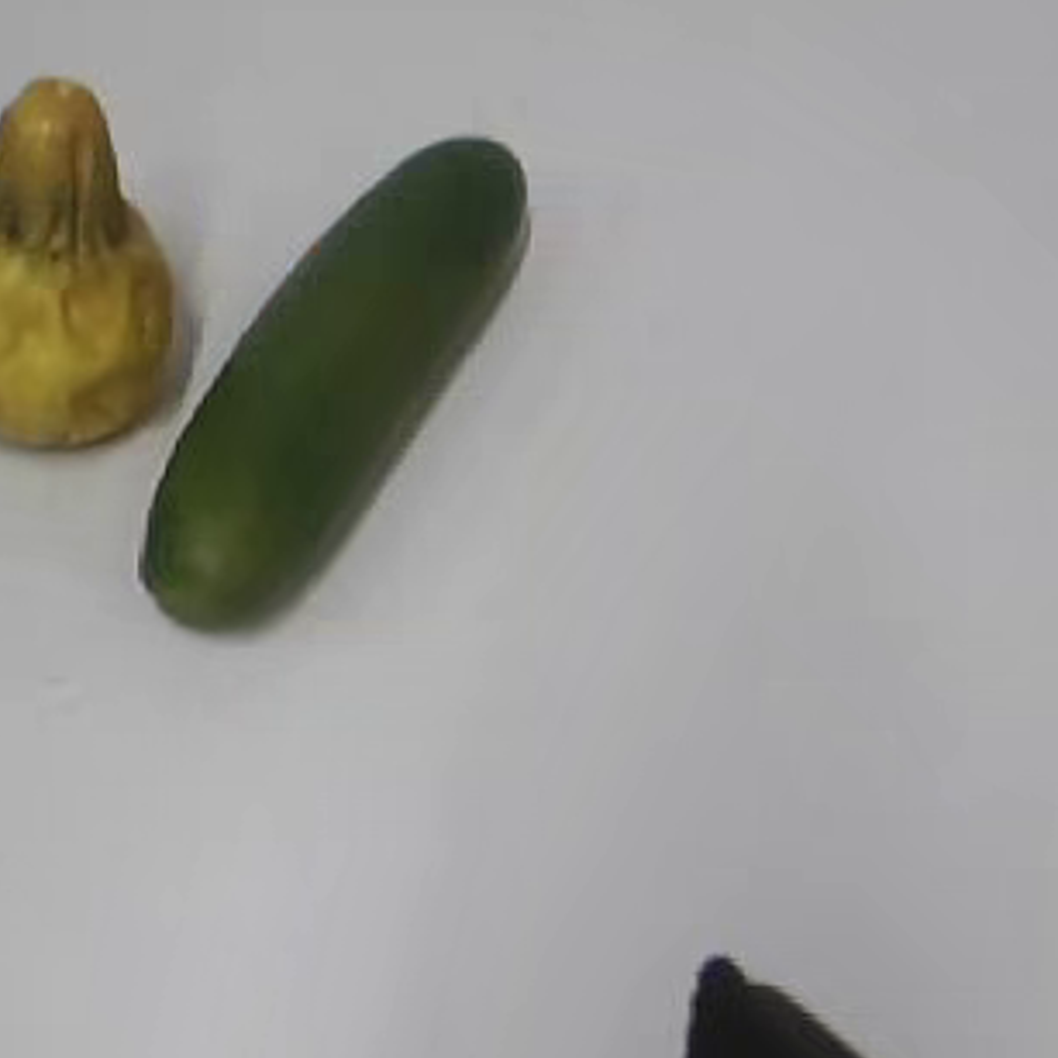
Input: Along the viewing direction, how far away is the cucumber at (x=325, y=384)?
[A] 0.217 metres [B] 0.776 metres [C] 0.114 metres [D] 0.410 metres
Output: D
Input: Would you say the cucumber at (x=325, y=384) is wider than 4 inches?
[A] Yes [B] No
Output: B
